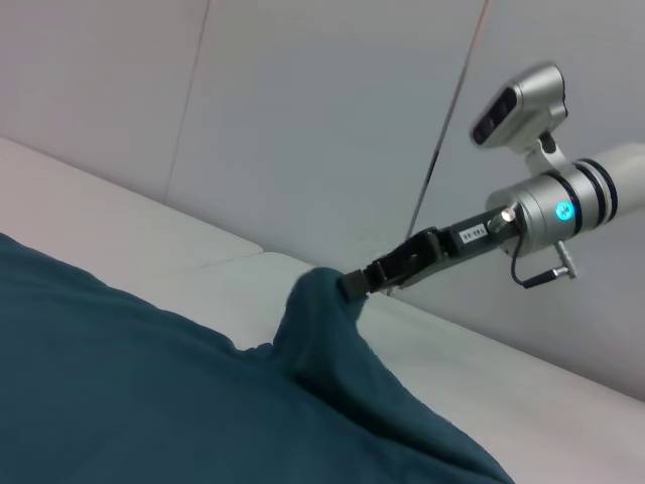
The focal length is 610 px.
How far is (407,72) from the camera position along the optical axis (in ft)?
2.677

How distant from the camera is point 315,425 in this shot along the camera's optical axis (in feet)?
1.430

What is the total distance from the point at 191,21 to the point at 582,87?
0.556 meters

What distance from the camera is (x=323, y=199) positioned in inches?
34.68

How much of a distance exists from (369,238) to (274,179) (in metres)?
0.168

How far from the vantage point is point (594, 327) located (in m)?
0.770

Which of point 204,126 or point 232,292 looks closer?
point 232,292

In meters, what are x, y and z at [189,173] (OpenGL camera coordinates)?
(-0.197, 0.113, -0.959)

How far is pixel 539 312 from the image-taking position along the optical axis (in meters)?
0.790

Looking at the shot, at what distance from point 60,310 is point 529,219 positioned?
38.8cm

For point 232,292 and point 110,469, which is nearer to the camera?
point 110,469

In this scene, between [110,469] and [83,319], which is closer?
[110,469]

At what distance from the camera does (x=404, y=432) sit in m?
0.455

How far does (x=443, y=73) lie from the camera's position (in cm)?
79.9

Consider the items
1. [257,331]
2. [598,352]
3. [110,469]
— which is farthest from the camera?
[598,352]

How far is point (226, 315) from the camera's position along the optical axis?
2.006ft

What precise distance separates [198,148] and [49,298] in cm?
46.9

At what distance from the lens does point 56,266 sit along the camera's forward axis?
1.909 feet

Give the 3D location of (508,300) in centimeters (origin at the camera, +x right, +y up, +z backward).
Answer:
(25.0, -7.1, -80.2)

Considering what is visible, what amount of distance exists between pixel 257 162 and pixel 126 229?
224mm

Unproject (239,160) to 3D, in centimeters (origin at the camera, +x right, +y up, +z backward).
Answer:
(-11.6, 12.9, -92.5)

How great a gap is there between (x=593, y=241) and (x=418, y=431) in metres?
0.427

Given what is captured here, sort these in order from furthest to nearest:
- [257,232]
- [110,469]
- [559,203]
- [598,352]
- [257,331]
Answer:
[257,232], [598,352], [257,331], [559,203], [110,469]
